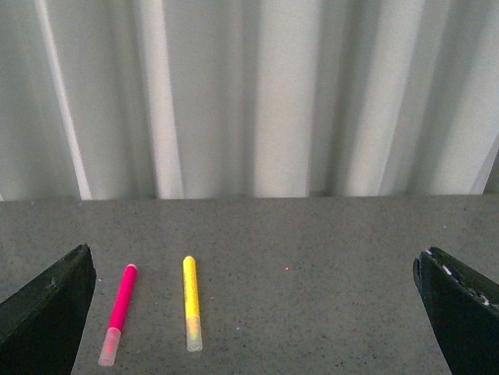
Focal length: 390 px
<question>Q: in the gripper frame, how should the end effector translate to align with the pink pen near (x=116, y=319)?</question>
<answer>Translate 11.8 centimeters left and 28.5 centimeters down.</answer>
<question>Along the approach axis only, how far from the fingertips to the pink pen near (x=116, y=319)?</question>
<answer>Close to 21.2 centimeters.</answer>
